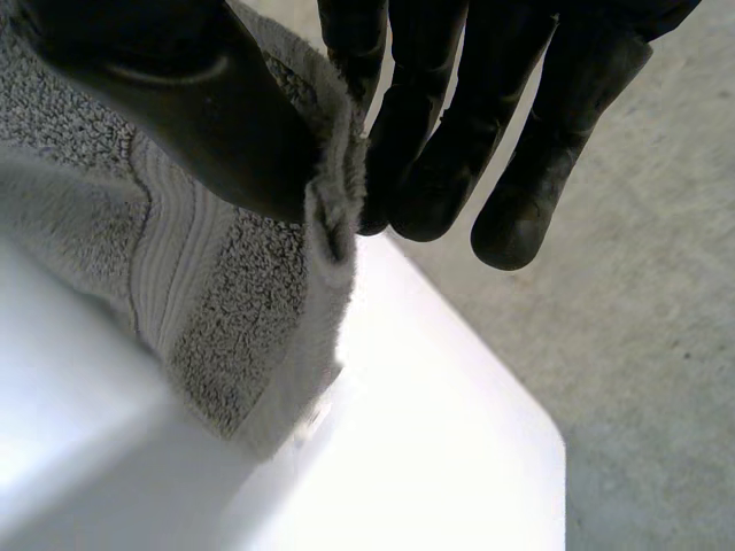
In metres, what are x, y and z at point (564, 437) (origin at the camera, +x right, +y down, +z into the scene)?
(0.319, 0.264, 0.713)

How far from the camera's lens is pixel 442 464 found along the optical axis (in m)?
0.453

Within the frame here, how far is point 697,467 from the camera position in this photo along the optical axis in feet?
2.118

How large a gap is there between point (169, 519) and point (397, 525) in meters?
0.189

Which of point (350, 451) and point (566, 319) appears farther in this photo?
point (566, 319)

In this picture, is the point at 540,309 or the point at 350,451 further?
the point at 540,309

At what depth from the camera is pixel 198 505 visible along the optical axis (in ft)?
0.902

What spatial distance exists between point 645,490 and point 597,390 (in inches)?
6.78

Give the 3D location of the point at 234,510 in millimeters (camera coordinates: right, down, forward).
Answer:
(-83, 153, 289)

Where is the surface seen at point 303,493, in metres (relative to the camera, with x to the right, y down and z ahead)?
(-0.044, 0.162, 0.329)

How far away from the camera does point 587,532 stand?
0.735 metres

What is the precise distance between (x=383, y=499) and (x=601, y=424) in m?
0.469

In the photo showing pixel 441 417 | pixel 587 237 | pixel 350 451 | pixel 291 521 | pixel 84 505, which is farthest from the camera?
pixel 587 237

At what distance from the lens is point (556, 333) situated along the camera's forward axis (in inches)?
26.91

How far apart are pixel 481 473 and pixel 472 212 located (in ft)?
1.222

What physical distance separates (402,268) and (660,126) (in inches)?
15.42

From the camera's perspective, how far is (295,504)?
0.319 metres

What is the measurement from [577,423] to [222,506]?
600mm

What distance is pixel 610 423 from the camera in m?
0.681

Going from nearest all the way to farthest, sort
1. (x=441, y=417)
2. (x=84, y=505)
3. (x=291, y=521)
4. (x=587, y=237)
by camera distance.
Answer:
(x=84, y=505) → (x=291, y=521) → (x=441, y=417) → (x=587, y=237)

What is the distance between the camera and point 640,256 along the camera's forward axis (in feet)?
2.019

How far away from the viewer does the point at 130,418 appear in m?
0.276

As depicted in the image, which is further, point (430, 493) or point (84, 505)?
point (430, 493)
